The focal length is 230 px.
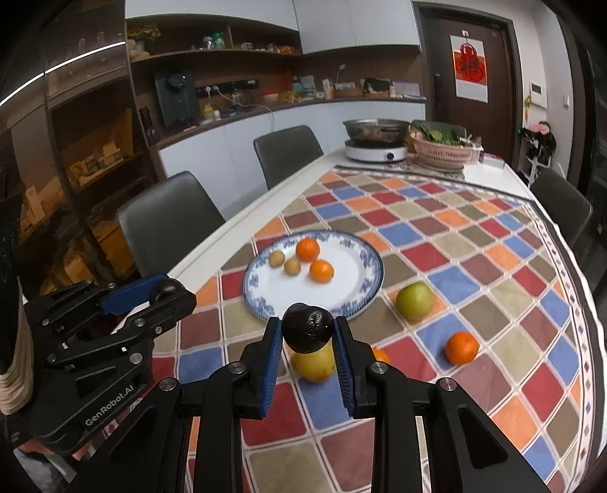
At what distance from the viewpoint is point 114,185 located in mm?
935

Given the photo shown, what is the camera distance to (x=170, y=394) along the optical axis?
0.190 ft

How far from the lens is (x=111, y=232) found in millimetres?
740

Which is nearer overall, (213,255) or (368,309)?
(368,309)

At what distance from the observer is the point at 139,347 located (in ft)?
0.278

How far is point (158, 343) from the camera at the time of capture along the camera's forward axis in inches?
11.53

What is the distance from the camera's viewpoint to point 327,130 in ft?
5.955

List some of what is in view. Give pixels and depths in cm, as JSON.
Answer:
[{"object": "green fruit", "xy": [414, 302], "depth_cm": 25.1}, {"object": "chequered cloth", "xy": [474, 265], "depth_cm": 32.5}, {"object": "yellow fruit", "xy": [312, 366], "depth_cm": 21.2}, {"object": "blue-rimmed white plate", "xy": [364, 292], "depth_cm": 31.1}]

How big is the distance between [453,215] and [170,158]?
1.030 meters

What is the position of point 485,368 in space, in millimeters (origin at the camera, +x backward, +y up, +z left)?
(-196, -126, -210)

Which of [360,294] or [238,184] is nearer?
[360,294]

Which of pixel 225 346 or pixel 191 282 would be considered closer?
pixel 225 346

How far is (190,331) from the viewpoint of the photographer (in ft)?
1.012

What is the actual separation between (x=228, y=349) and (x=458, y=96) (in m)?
2.520

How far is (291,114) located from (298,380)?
163.6 cm

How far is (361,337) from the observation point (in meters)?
0.269

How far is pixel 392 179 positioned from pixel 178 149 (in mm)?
863

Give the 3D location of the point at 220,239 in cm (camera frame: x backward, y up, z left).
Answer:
(-49.9, 4.9, 19.4)
